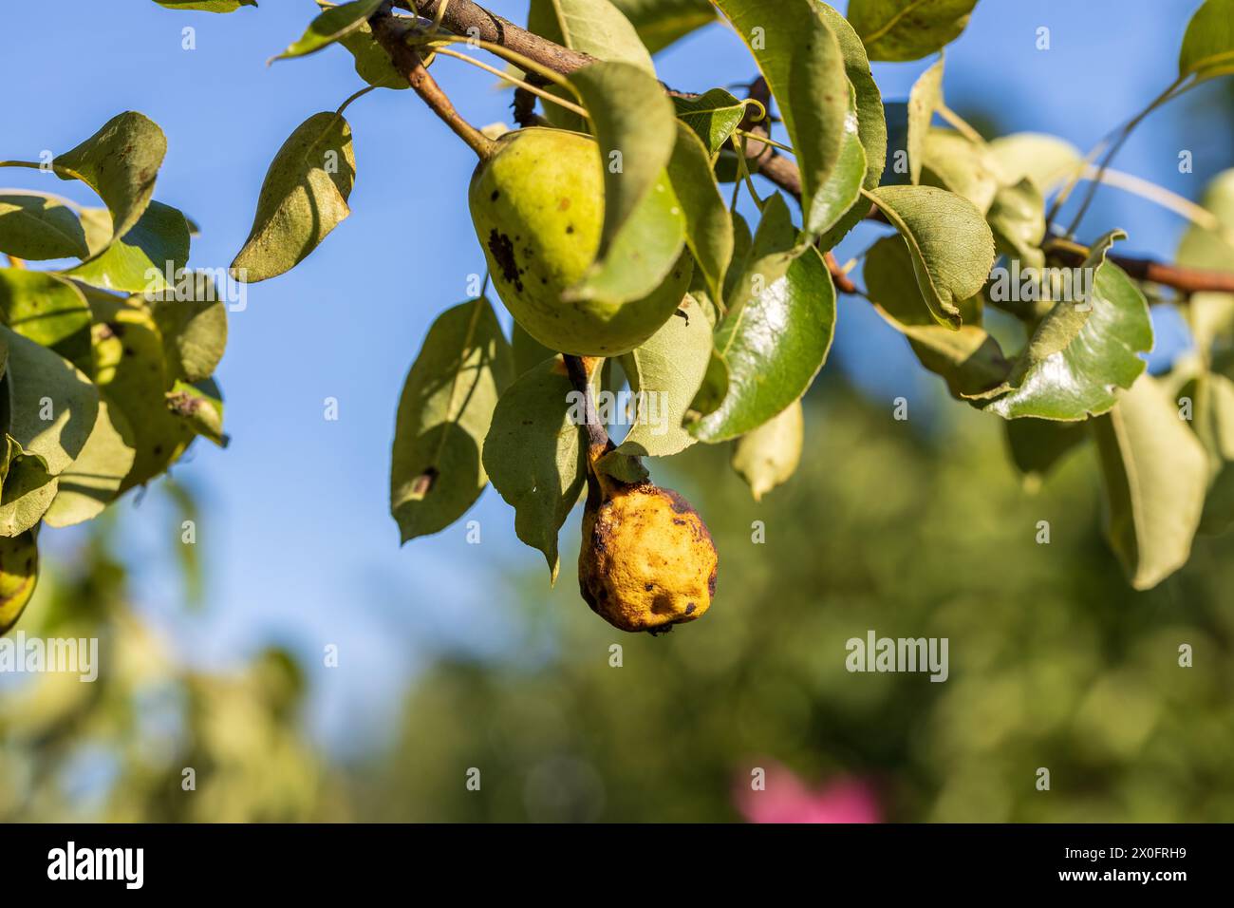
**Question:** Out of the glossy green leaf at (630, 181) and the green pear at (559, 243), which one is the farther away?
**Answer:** The farther one is the green pear.

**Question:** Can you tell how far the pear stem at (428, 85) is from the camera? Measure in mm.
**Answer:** Looks like 447 millimetres.

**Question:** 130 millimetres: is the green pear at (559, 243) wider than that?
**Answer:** No

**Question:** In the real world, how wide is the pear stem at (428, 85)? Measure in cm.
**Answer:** About 0.6 centimetres.

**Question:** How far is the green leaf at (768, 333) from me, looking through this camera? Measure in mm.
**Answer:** Roughly 423 millimetres from the viewpoint.

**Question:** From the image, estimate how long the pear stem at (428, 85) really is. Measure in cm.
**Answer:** Around 4.9 centimetres, longest side.

